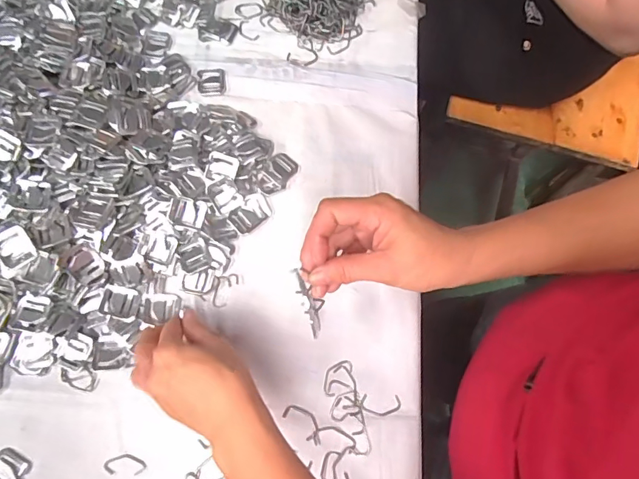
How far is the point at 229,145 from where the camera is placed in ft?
1.60

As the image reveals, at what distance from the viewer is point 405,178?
1.637 feet

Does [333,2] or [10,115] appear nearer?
[10,115]

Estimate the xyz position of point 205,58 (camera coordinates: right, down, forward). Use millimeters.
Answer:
(-134, -213, 540)

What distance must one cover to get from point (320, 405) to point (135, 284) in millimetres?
214

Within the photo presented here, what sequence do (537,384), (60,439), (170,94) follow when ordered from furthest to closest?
(170,94) > (60,439) > (537,384)

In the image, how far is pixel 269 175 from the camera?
1.625ft

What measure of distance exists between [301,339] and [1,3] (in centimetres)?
52.2

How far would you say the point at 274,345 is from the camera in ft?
1.47

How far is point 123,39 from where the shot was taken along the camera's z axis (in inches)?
20.96

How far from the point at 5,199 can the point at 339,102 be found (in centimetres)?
35.4

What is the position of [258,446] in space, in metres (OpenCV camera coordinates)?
(-0.040, 0.134, 0.298)

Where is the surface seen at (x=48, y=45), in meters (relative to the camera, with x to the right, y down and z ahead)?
(-0.285, -0.204, 0.483)

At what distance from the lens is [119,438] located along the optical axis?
421 millimetres

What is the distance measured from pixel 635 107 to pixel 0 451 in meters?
0.95

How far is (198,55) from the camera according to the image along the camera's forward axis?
54.1cm

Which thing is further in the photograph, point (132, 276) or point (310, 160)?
point (310, 160)

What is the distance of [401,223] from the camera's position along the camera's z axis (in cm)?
30.8

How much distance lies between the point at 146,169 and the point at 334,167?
0.20m

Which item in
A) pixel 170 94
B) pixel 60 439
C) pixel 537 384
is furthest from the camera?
pixel 170 94

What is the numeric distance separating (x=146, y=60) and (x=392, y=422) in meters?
0.48

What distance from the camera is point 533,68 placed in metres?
0.70

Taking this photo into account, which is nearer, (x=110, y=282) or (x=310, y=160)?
(x=110, y=282)
